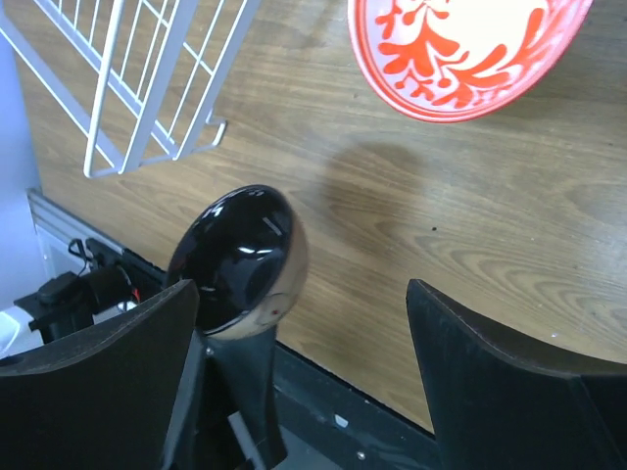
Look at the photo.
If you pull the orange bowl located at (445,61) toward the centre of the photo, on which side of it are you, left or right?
left
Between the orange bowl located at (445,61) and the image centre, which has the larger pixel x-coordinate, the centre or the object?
the object
